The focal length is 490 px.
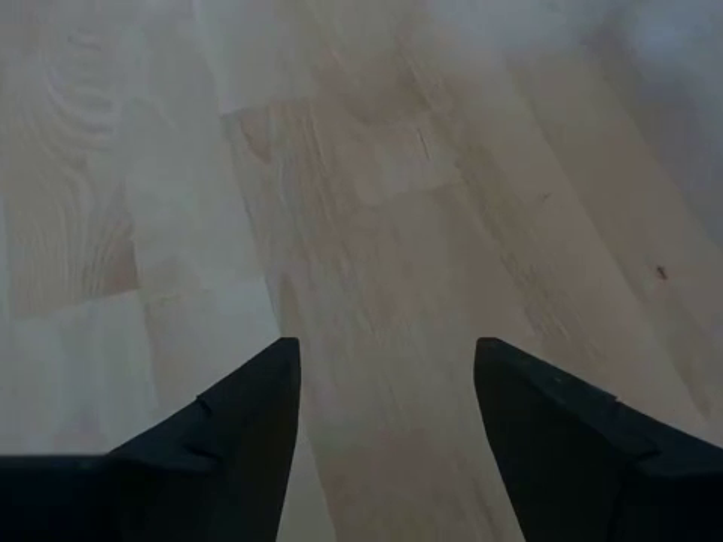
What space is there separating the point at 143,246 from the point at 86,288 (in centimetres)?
2.4

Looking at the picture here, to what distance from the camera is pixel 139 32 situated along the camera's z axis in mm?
217

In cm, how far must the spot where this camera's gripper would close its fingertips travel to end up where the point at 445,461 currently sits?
6.8

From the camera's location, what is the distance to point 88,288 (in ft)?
0.551

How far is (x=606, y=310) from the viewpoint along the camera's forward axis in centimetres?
18.5

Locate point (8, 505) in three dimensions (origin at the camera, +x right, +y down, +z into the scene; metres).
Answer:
(-0.026, 0.017, 0.034)

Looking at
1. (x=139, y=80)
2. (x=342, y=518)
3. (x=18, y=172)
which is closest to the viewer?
(x=342, y=518)

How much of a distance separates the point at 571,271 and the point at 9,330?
204 millimetres

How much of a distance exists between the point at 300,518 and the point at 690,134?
0.753 feet

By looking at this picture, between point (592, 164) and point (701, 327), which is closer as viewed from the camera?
point (701, 327)

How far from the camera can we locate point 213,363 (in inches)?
6.40

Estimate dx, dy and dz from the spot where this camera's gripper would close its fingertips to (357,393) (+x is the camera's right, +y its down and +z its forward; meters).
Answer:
(-0.008, 0.022, 0.055)

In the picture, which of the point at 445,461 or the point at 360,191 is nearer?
the point at 445,461

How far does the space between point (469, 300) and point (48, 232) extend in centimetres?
15.7

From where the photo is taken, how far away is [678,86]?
23.6 cm

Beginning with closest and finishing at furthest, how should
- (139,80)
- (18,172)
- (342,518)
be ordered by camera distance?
1. (342,518)
2. (18,172)
3. (139,80)

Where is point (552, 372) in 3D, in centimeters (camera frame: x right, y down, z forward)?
(3.3, 1.8, 8.6)

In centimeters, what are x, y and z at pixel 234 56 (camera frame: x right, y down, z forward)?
(-5.7, -9.6, 21.6)

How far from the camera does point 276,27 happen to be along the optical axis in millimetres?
226

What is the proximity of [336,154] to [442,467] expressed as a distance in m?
0.125

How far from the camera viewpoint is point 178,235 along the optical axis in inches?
7.07

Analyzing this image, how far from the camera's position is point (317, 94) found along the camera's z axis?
0.696 ft

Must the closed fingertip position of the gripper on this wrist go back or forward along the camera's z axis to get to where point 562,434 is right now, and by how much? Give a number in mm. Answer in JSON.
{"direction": "back", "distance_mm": 37}

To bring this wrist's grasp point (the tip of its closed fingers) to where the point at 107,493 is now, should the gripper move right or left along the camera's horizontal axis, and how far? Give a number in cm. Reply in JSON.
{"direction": "left", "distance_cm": 2.4}

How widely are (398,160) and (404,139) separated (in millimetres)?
11

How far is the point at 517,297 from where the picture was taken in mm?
184

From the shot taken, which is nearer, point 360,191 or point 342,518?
point 342,518
